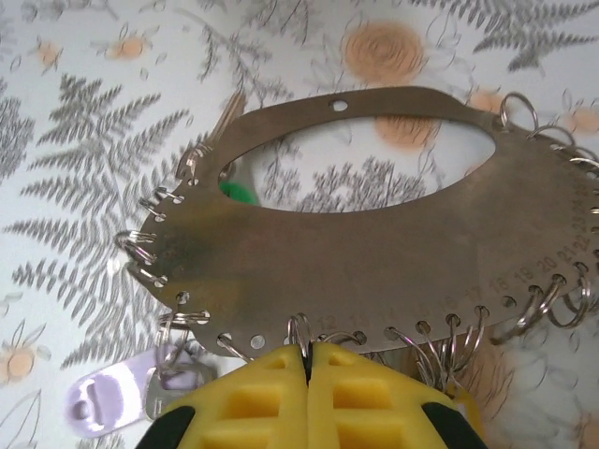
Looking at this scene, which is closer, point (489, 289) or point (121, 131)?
point (489, 289)

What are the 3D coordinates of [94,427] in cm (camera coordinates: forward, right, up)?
(13.2, -7.6, -7.5)

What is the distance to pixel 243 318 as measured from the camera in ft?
0.37

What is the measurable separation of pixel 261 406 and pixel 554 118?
0.18m

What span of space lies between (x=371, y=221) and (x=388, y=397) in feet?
0.26

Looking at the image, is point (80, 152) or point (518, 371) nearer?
point (518, 371)

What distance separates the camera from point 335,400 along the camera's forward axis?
68mm

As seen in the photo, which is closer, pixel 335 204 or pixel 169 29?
pixel 335 204

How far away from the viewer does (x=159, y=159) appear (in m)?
0.17

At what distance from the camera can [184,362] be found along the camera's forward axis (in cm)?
13.8

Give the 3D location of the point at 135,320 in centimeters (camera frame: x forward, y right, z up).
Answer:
(14.4, -6.6, -3.8)

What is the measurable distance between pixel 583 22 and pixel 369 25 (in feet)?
0.35

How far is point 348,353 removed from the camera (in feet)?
0.27

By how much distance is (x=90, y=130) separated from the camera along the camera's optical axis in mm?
173

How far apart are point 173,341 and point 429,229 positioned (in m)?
0.11

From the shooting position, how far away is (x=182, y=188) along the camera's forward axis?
5.90 inches

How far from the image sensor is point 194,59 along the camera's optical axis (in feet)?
0.61
